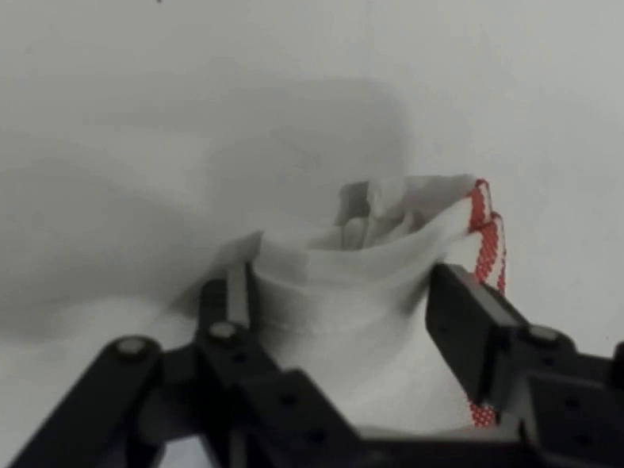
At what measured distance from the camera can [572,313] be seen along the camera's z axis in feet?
1.289

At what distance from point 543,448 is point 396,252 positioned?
84mm

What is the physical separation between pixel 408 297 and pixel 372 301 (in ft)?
0.045

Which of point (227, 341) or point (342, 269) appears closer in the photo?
point (227, 341)

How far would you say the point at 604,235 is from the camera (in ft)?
1.330

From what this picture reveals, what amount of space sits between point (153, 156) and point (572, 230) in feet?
0.958

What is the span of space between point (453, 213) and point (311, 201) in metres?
0.043

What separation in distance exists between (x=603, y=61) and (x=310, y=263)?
0.848 feet

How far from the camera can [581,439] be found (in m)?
0.094

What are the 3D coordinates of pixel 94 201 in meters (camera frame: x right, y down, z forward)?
(-0.050, -0.008, 0.130)

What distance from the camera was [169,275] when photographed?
151 mm

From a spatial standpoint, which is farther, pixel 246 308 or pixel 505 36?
pixel 505 36

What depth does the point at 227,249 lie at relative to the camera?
6.47 inches

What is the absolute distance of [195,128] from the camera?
0.147 metres

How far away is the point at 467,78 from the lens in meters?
0.240

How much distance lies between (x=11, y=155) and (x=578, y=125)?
302 millimetres

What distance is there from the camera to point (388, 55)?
0.656ft

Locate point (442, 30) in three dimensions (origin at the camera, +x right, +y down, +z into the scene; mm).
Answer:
(46, -74, 220)

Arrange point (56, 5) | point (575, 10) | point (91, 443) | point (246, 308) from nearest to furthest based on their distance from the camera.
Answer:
point (91, 443) < point (56, 5) < point (246, 308) < point (575, 10)

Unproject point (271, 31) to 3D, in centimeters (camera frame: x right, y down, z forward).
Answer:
(-1.1, -5.6, 16.0)

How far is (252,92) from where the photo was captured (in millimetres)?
159

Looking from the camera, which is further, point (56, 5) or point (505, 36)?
point (505, 36)

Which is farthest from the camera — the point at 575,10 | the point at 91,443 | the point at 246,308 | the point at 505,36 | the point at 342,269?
the point at 575,10
